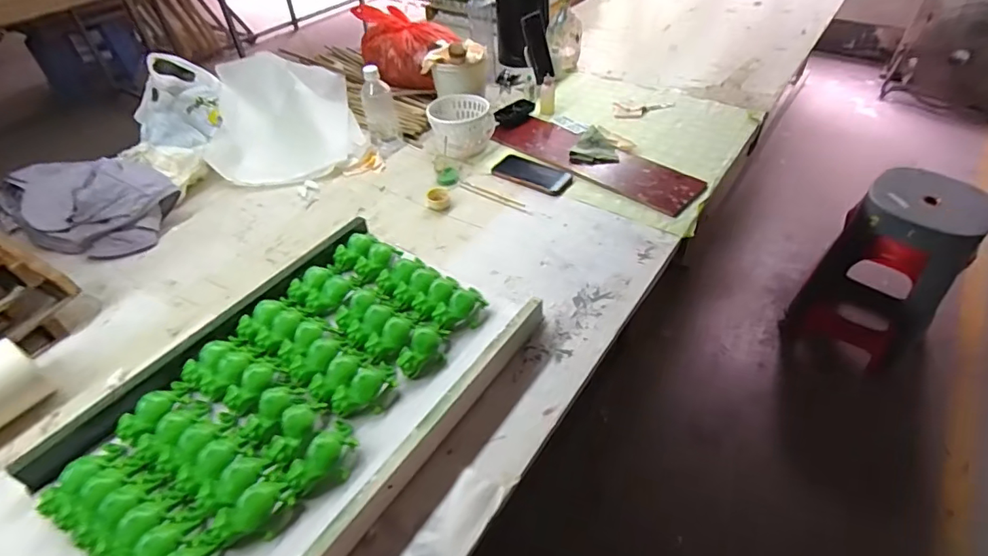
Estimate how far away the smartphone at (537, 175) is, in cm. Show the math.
Edges: (497, 163), (569, 187)
True size parallel to the image plane ≈ 16.2 cm
Size in pixels = √((569 − 497)² + (187 − 163)²) = 76 px
Focal length ≈ 500 px
Distance from the camera = focal length × true size ÷ size in pixels = 500 × 16.2 ÷ 76 = 106.6 cm
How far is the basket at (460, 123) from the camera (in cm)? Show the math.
Edges: (427, 120), (494, 120)
True size parallel to the image plane ≈ 15.3 cm
Size in pixels = 494 − 427 = 67 px
Distance from the camera = focal length × true size ÷ size in pixels = 500 × 15.3 ÷ 67 = 114.2 cm
